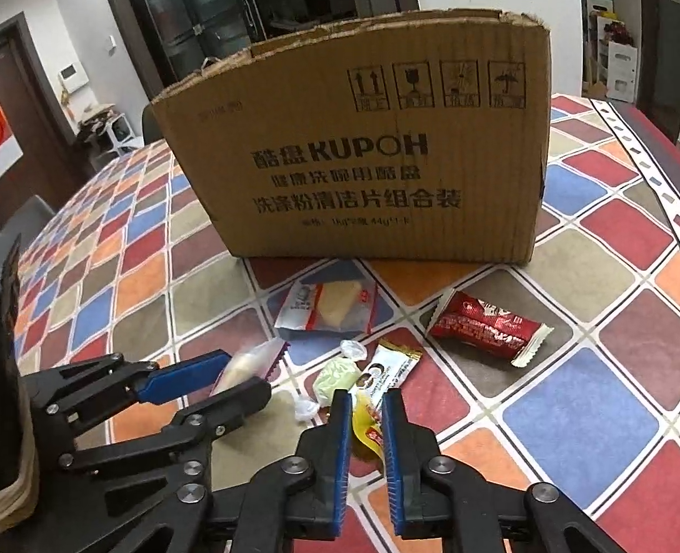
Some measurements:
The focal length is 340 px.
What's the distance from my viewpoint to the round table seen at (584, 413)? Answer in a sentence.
That's 0.127 m.
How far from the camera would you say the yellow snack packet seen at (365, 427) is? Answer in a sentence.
Its depth is about 0.150 m.
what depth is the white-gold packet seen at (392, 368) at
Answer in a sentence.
The white-gold packet seen at (392, 368) sits about 0.165 m away.
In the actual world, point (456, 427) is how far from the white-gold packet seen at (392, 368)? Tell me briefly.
approx 0.044 m
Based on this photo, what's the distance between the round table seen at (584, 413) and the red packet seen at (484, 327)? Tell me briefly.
Best guess: 0.071 m.
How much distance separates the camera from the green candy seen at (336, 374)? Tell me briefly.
Close to 0.172 m.
